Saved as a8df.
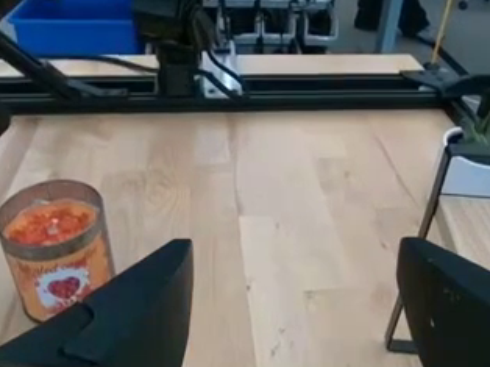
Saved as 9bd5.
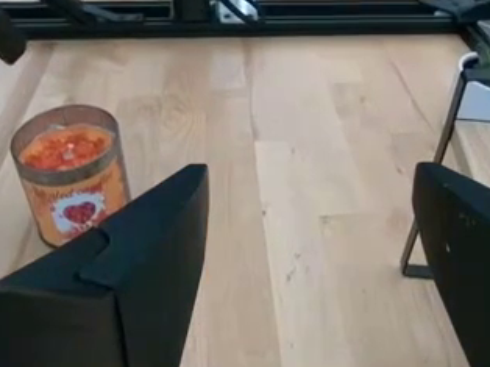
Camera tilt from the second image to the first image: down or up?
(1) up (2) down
1
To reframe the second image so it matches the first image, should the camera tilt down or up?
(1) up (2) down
1
